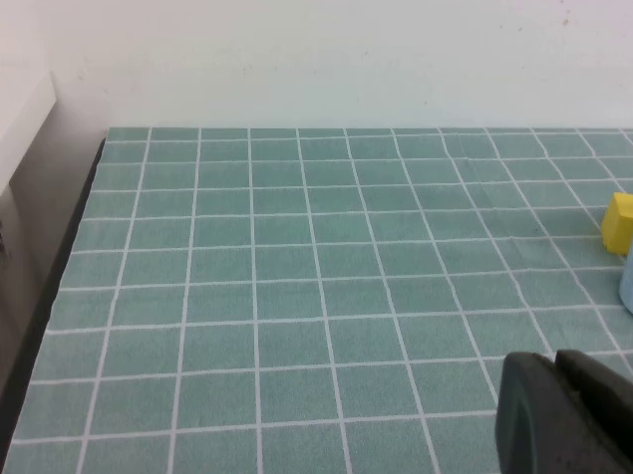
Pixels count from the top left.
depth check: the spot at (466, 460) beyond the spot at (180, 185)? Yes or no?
No

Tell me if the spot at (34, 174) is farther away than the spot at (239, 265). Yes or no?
Yes

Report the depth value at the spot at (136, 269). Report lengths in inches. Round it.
Approx. 17 inches

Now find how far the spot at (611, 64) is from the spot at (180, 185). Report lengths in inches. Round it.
Approx. 17 inches

